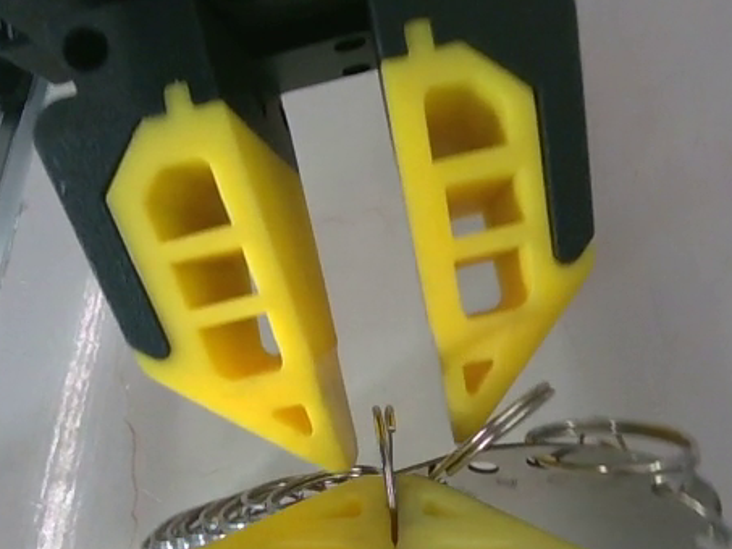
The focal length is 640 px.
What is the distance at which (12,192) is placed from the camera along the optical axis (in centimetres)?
29.5

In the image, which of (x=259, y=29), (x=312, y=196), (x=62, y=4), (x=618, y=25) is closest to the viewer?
(x=62, y=4)

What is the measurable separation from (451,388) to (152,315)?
4.7 cm

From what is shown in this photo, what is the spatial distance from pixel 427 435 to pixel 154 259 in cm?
19.2

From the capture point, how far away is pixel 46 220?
28.9 cm

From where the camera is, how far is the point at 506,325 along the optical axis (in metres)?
0.096

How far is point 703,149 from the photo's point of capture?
33.7 cm

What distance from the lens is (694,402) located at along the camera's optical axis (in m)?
0.277

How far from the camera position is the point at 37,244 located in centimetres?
28.4

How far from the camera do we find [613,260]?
0.304 m

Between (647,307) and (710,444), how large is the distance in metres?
0.066

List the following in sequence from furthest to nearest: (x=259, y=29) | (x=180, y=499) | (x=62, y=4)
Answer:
1. (x=180, y=499)
2. (x=259, y=29)
3. (x=62, y=4)

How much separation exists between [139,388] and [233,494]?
5.8 centimetres

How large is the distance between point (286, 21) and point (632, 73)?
303 mm

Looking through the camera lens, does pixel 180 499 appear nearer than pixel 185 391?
No

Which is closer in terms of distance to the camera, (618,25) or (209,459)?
(209,459)

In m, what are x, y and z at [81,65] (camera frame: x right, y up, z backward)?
(-0.040, 0.029, -0.091)

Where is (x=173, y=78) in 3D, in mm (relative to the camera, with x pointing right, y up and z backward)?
(-26, 27, -87)

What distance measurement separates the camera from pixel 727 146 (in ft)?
1.114

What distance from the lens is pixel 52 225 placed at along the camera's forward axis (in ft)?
0.945

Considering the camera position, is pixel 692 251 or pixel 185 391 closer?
pixel 185 391

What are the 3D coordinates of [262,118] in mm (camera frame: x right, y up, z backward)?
(-18, 28, -114)

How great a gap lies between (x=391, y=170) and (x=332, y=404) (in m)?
0.222
